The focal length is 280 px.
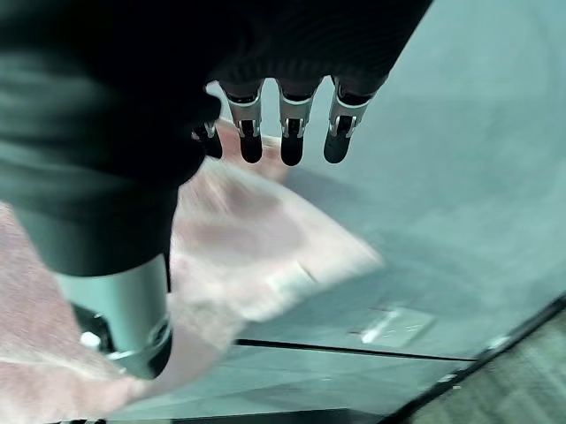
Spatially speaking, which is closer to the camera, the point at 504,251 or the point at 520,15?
the point at 520,15

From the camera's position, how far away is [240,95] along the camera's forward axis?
0.124m

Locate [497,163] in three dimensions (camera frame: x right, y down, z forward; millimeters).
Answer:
(212, -57, 261)

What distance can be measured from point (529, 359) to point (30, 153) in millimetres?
808

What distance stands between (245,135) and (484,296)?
1.422 ft

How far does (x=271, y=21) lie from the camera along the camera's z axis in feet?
0.195

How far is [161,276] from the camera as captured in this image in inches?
3.07

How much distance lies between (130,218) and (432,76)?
0.229m

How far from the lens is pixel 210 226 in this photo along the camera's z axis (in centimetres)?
18.0

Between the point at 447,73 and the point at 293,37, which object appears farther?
the point at 447,73

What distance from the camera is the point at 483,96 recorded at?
0.218 metres

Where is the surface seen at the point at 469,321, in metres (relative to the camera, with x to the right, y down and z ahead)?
(0.314, 0.151, 0.442)

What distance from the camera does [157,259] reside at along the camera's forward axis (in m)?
0.073

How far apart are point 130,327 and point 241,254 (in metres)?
0.123

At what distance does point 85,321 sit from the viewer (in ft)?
0.250

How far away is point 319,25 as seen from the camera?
0.205 ft

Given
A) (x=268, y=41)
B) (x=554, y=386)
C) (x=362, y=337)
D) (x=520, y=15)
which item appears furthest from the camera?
(x=554, y=386)
